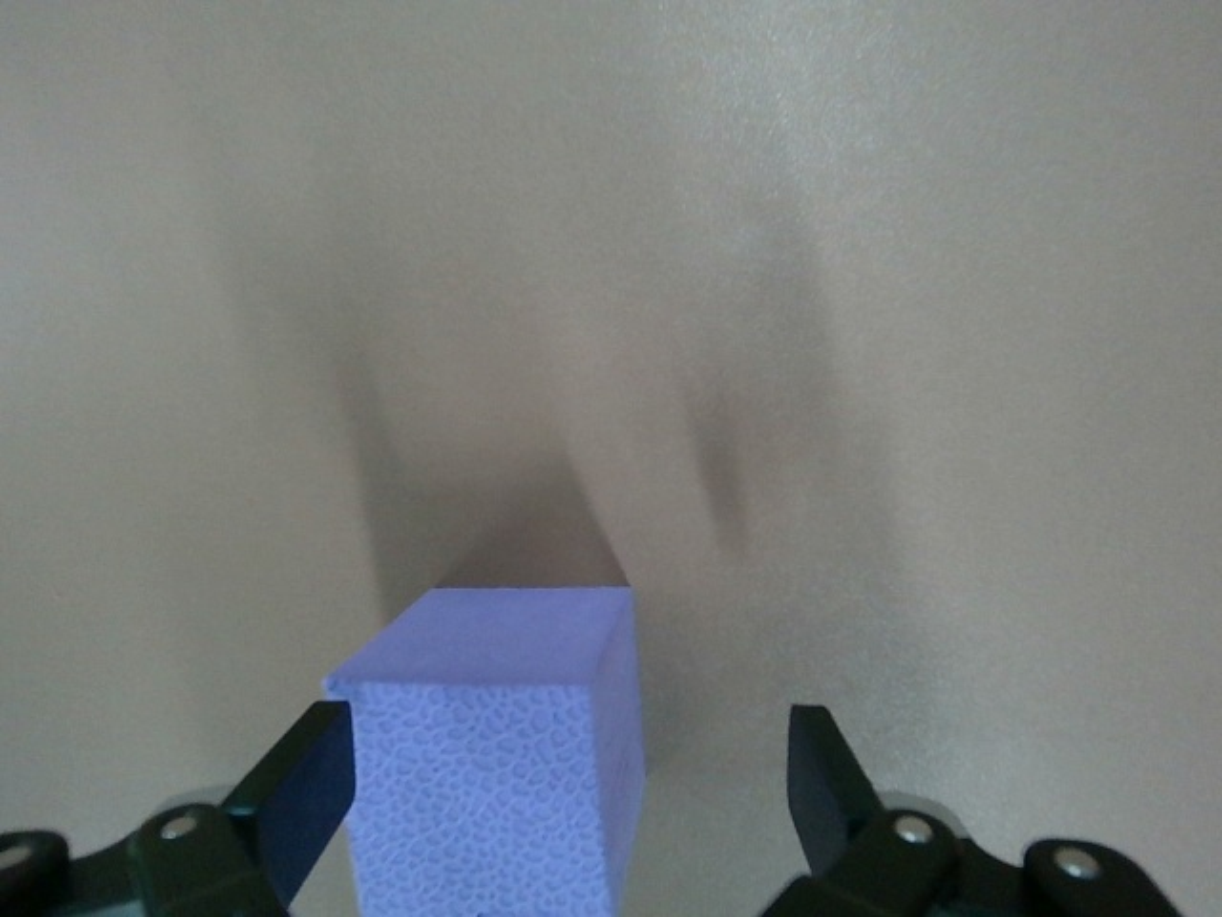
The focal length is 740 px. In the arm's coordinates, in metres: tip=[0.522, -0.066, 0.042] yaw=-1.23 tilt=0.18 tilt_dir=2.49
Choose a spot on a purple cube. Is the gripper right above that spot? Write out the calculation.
Purple cube: at (493, 702)
Where the gripper would land: (570, 746)
Offset right in the image ~ -0.014 m
Offset up in the image ~ 0.014 m
Image right, in the arm's axes = (cos(yaw), sin(yaw)) = (cos(-1.23), sin(-1.23)) = (0.334, -0.942)
Image up, in the arm's axes = (-sin(yaw), cos(yaw)) = (0.942, 0.334)
Move = offset right * image right + offset up * image up = -0.014 * (0.334, -0.942) + 0.014 * (0.942, 0.334) = (0.009, 0.018) m
Target = tip + move = (0.522, -0.066) + (0.009, 0.018) = (0.531, -0.048) m
Distance to move = sqrt(0.009**2 + 0.018**2) = 0.02012 m
Lined up (within 0.02 m)? 0.02012 >= 0.02, so no
